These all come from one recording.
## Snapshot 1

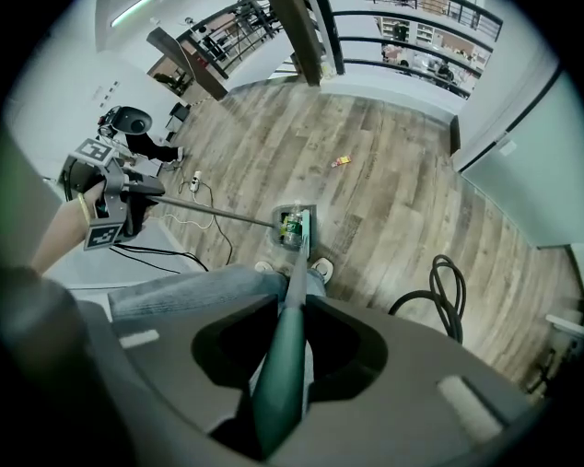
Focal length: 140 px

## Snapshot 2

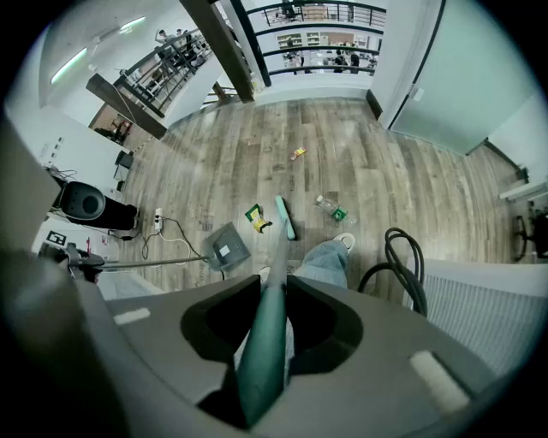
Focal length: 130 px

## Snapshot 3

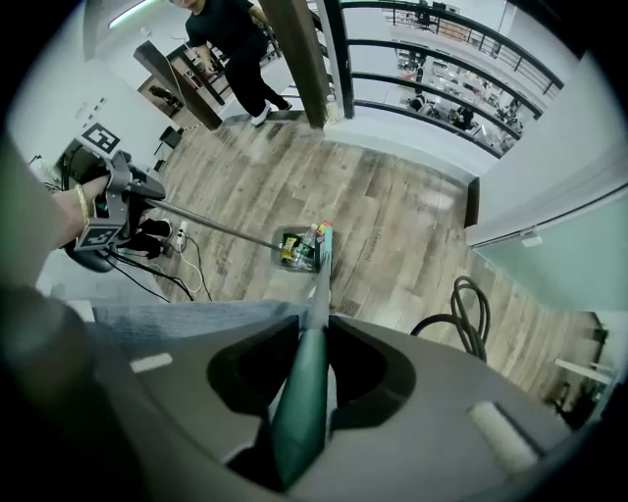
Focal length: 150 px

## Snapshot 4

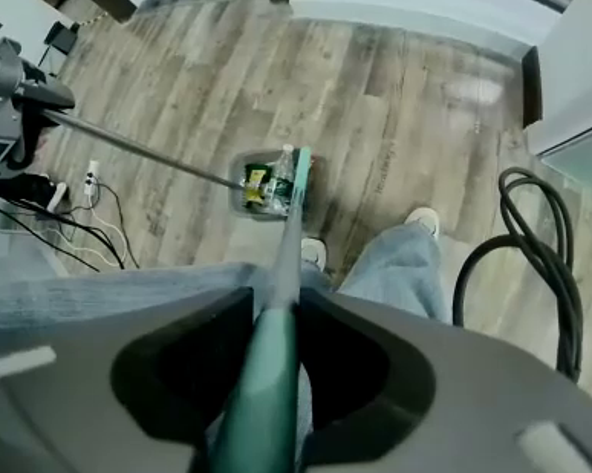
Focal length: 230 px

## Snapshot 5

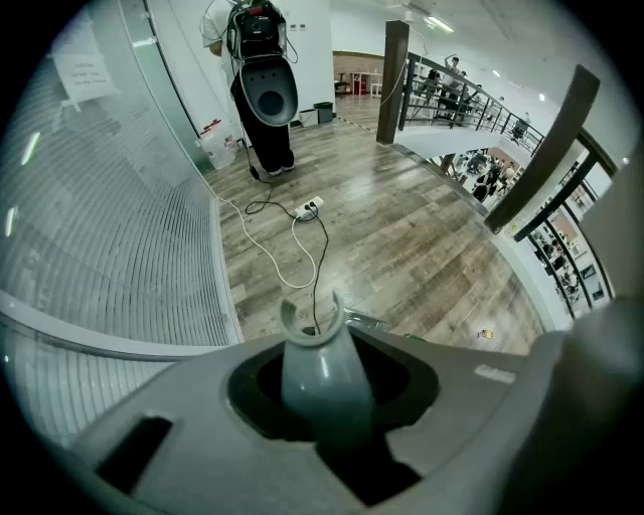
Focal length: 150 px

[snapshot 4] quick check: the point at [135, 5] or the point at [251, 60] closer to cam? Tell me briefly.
the point at [251, 60]
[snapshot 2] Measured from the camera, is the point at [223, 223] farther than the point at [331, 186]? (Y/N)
Y
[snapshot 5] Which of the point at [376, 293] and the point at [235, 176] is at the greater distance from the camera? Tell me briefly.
The point at [235, 176], I'd say.
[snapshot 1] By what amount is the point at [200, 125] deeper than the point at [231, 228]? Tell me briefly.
Estimated 18.2 inches.
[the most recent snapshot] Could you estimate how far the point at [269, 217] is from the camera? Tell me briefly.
Looks like 42.6 inches.
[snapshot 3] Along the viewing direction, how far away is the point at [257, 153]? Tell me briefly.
It's 42.2 inches away.
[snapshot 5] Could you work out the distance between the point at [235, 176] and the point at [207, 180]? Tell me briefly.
Around 19.5 inches.
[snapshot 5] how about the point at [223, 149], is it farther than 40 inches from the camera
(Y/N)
Y
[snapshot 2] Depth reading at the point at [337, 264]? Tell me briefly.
About 17.9 inches from the camera.
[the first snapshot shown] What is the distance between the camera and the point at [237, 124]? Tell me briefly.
Depth: 45.3 inches.
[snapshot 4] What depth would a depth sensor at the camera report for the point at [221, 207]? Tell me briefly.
35.0 inches from the camera.
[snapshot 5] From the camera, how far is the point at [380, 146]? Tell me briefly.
59.7 inches.
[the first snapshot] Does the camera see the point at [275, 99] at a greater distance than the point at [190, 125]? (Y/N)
N
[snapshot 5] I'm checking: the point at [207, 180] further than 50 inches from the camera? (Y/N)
Y
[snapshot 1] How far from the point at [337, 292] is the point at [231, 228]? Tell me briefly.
About 33.5 inches, straight-line.
